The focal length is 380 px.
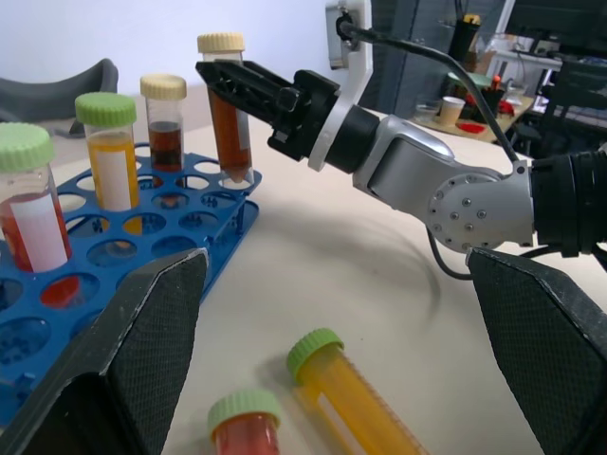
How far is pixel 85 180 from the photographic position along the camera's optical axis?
0.311 meters

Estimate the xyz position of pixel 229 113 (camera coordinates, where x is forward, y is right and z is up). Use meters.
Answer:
(0.283, -0.056, 0.087)

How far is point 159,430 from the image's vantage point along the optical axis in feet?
0.229

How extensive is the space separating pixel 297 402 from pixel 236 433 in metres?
0.045

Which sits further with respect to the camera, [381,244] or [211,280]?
[381,244]

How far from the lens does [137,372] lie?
63 mm

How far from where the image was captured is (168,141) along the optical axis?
310 millimetres

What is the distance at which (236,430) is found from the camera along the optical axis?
6.64 inches

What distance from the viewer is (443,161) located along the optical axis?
24.3 cm

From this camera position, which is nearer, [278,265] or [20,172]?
[20,172]

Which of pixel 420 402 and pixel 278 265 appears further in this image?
pixel 278 265

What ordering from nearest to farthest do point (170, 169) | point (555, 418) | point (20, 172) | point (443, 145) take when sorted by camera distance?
point (555, 418) < point (20, 172) < point (443, 145) < point (170, 169)

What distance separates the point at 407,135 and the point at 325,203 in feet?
0.493

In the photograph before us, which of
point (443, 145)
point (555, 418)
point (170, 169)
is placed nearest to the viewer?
point (555, 418)

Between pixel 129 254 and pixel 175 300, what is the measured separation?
7.19 inches

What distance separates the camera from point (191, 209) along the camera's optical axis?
0.277m

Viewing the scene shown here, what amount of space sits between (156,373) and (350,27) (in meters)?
0.227

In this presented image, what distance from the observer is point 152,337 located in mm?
68

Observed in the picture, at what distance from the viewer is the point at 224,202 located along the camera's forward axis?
0.298m

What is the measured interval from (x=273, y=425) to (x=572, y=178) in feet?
0.694

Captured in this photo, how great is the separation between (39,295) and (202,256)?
0.514 ft

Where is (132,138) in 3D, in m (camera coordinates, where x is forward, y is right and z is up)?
(0.249, -0.114, 0.059)

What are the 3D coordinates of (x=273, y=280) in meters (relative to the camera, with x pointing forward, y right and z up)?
(0.286, -0.023, -0.040)
